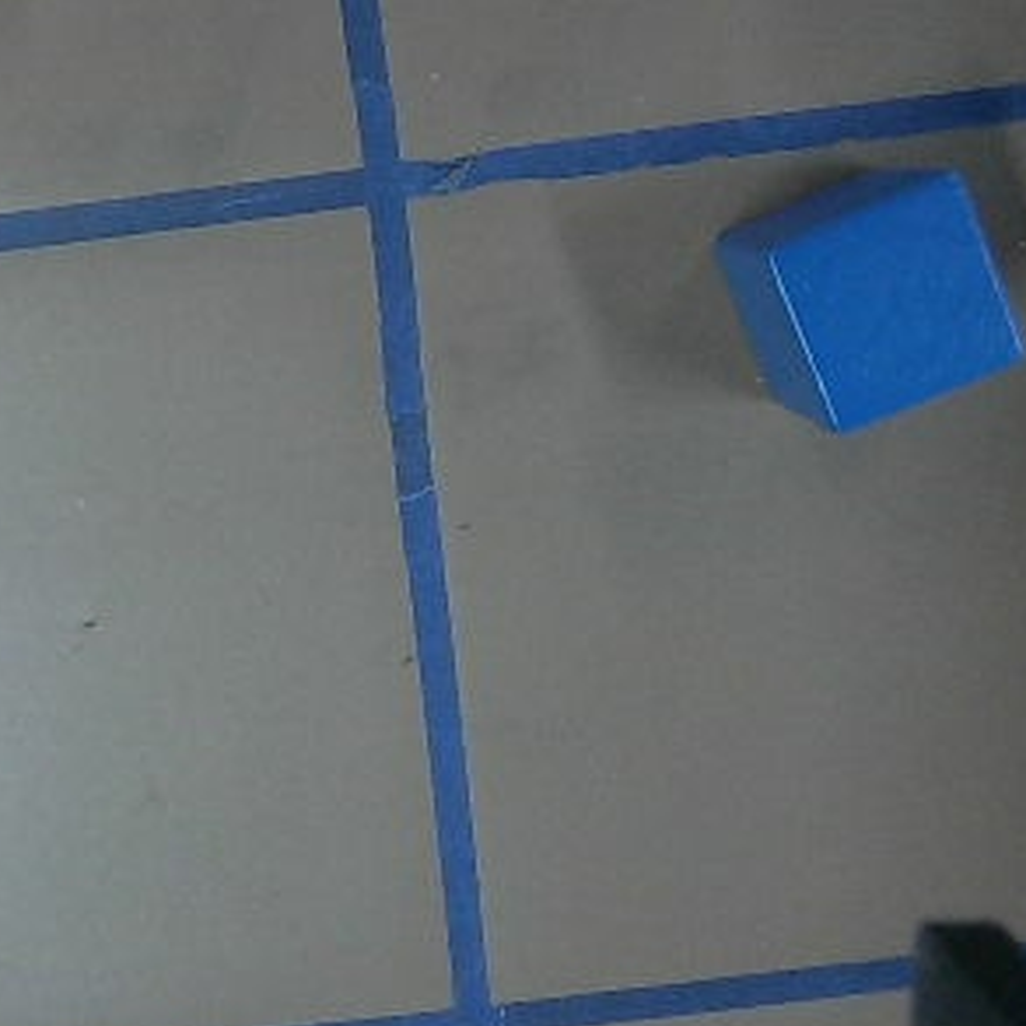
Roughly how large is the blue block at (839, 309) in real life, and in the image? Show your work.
Physical span ≈ 5.9 cm
Endpoints: (755, 343), (989, 250)
Apparent span = √((989 - 755)² + (343 - 250)²) = 252 px
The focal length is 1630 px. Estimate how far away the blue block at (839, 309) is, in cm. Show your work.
Distance from the camera = focal length · physical span / apparent span = 1630 · 5.9 / 252 = 38.2 cm
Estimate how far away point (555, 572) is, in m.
0.45
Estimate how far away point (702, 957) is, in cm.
46.1
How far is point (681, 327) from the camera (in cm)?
43.6
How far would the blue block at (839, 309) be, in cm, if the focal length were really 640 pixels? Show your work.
Distance from the camera = focal length · physical span / apparent span = 640 · 5.9 / 252 = 15.0 cm
